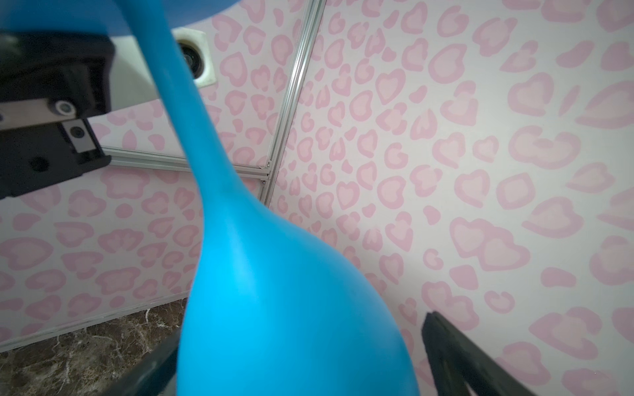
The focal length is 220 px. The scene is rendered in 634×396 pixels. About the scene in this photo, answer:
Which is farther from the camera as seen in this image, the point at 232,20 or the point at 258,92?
the point at 258,92

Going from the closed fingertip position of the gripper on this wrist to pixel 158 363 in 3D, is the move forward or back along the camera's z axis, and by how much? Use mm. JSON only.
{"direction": "back", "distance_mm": 28}

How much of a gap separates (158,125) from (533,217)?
0.765 metres

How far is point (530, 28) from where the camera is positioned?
367mm

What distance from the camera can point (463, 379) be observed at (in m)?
0.073

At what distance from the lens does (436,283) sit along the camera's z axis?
17.74 inches

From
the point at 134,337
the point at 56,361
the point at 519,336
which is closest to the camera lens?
the point at 519,336

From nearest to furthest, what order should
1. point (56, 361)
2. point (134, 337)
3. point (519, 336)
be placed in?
point (519, 336), point (56, 361), point (134, 337)

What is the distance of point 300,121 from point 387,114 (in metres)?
0.284

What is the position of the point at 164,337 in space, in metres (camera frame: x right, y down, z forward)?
(-0.380, 0.328, 0.560)

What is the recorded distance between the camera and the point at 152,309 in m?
0.613

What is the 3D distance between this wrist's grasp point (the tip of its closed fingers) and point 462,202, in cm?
43.9

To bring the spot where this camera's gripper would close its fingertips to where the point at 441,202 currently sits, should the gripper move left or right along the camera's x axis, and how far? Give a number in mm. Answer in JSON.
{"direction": "right", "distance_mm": 258}

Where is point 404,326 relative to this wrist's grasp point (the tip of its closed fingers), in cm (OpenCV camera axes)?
(19.7, 21.3, 39.4)

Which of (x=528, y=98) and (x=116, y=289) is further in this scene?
(x=116, y=289)

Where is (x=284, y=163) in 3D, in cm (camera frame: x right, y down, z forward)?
(-10.5, -11.2, 75.2)

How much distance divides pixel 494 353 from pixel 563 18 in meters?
0.522

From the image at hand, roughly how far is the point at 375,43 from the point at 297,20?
0.251 metres

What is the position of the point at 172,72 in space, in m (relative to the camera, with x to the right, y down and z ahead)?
(-0.030, -0.025, 0.046)

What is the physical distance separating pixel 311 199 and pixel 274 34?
1.456 feet

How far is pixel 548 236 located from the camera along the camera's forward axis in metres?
0.349

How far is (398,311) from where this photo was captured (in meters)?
0.498

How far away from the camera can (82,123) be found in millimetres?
128

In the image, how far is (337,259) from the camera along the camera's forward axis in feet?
0.221

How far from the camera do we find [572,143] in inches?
13.20

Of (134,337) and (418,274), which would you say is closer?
(418,274)

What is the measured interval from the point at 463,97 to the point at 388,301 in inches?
16.87
